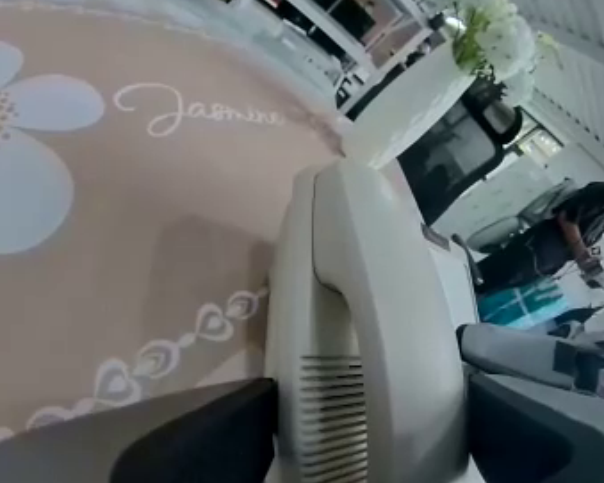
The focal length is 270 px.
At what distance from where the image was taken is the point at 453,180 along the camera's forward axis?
3.083ft

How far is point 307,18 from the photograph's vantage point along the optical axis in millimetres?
1745

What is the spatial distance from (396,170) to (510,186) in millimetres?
3621

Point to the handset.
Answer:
(362, 321)

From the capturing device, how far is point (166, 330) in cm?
11.9

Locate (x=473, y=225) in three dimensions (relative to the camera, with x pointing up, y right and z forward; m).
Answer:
(0.233, 2.352, 3.240)

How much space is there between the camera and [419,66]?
0.25 meters

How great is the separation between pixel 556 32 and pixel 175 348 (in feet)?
11.79

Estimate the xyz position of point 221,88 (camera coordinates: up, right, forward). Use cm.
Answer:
(14.8, -8.4, 25.1)

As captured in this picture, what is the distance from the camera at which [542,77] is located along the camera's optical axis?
2.51 metres

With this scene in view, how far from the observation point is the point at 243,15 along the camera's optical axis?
1.57 meters

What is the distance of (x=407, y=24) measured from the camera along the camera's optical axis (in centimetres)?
142.7

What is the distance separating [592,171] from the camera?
2.14 m

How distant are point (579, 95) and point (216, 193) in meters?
4.17

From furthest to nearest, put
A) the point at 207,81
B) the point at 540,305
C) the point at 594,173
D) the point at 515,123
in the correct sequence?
the point at 594,173, the point at 540,305, the point at 515,123, the point at 207,81

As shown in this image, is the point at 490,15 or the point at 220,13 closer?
the point at 490,15

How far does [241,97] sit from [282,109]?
0.180ft

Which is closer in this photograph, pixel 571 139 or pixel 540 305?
pixel 540 305
